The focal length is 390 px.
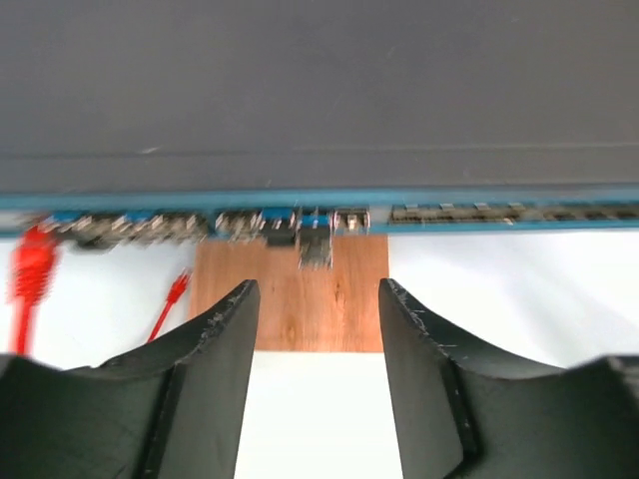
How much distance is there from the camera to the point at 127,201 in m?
0.141

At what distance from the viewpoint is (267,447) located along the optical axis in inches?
15.20

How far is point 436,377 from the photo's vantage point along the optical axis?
0.076 m

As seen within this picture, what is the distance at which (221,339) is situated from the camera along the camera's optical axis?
0.318 ft

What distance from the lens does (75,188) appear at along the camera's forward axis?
14.2cm

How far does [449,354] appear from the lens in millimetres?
79

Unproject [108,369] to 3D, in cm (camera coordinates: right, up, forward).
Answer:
(-3.7, -2.2, 6.7)

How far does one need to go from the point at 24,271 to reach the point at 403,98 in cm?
16.6

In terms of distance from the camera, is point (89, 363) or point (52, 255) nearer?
point (52, 255)

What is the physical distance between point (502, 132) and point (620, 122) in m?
0.047

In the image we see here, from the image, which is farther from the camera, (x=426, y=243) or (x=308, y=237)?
(x=426, y=243)

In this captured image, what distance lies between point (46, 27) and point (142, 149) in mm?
75

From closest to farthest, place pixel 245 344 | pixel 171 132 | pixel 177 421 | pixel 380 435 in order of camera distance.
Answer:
pixel 177 421 → pixel 245 344 → pixel 171 132 → pixel 380 435

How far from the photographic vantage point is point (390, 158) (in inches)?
5.68

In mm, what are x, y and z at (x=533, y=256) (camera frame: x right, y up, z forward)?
(252, -17, 463)

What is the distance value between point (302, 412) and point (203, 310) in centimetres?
14.8

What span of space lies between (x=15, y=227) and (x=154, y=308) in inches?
10.81

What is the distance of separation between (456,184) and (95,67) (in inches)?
5.93

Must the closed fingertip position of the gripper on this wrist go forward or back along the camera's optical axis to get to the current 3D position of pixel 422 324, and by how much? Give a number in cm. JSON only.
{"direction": "back", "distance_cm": 5.1}

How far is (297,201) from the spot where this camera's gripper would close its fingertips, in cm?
3.5

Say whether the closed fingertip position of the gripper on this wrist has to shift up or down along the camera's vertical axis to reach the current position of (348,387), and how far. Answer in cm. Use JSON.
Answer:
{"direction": "down", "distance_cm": 13.4}

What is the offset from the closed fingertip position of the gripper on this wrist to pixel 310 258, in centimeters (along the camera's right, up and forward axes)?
(-0.3, 1.1, 0.6)

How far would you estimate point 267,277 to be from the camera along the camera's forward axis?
42.5cm

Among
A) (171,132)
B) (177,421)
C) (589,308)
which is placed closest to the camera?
(177,421)

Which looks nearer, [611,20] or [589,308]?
[611,20]

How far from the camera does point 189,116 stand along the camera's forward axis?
0.150 meters

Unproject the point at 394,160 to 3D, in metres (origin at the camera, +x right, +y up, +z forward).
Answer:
(0.026, 0.030, 0.144)
